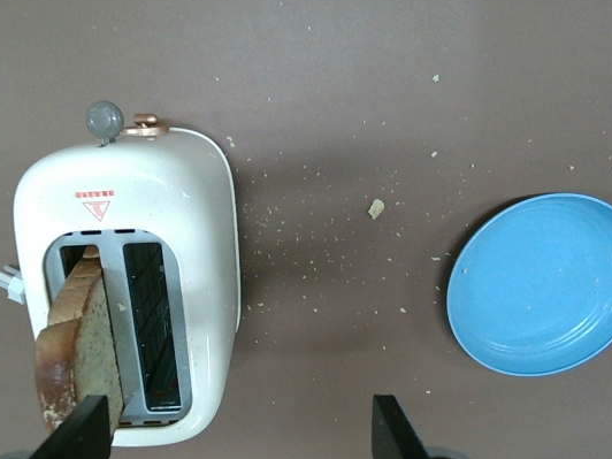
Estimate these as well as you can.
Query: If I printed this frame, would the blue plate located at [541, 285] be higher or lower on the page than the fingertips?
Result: The blue plate located at [541, 285] is higher in the frame.
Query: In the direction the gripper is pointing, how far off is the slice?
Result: The slice is 73 millimetres ahead.
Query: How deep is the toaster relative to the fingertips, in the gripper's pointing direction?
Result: Around 116 millimetres forward.
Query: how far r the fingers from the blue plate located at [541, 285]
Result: Close to 417 millimetres.
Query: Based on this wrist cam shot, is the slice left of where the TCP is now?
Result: yes
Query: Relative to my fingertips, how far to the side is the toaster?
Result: For the toaster: 68 millimetres left.
